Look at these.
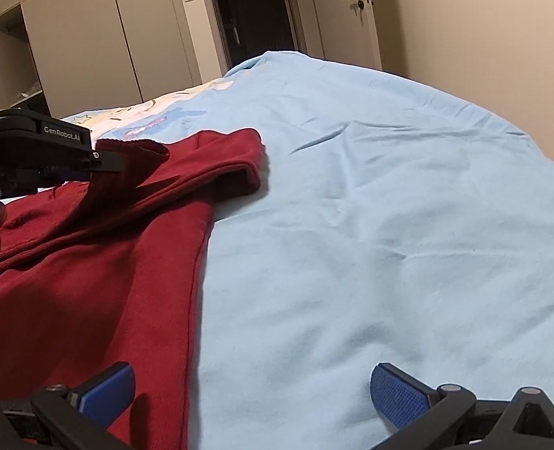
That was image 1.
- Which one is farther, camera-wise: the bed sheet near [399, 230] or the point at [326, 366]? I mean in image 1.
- The bed sheet near [399, 230]
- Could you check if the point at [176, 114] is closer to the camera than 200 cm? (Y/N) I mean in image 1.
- Y
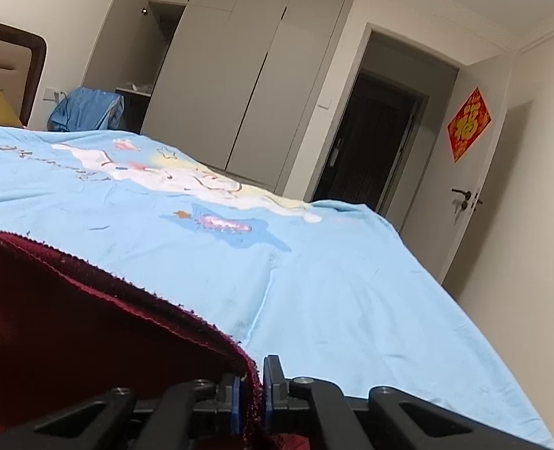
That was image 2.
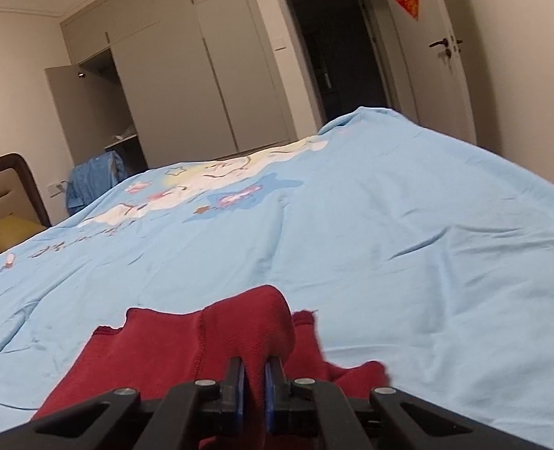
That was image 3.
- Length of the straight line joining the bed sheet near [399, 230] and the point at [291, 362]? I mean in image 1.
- 11.6 cm
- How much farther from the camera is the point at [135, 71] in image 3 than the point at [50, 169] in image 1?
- 260.2 cm
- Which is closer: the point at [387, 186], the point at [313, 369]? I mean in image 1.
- The point at [313, 369]
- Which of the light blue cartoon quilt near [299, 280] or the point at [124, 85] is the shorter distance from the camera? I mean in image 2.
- The light blue cartoon quilt near [299, 280]
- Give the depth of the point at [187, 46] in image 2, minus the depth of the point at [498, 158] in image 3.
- 226.0 cm
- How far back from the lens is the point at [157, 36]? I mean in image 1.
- 248.1 cm
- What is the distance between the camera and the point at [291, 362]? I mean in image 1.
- 15.8 cm
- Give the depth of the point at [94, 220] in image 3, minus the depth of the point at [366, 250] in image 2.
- 36.0 cm
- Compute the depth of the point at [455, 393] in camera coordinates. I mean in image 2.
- 36.9 cm
